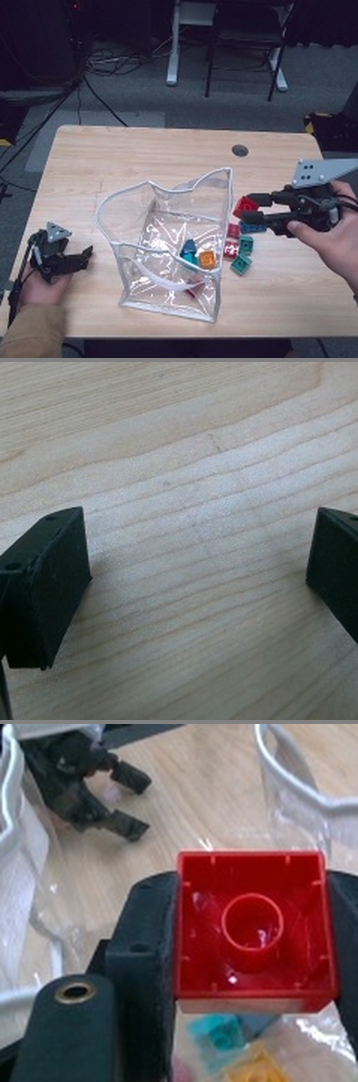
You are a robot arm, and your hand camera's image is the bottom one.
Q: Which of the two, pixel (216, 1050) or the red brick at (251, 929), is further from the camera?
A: It would be pixel (216, 1050).
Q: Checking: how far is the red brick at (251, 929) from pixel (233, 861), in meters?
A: Looks like 0.016 m.
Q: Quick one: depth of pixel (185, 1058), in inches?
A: Its depth is about 13.7 in.
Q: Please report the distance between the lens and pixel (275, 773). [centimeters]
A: Looks like 23.1 cm.
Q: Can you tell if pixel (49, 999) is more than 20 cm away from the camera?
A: no
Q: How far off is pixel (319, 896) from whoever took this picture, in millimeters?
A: It's roughly 104 mm from the lens.
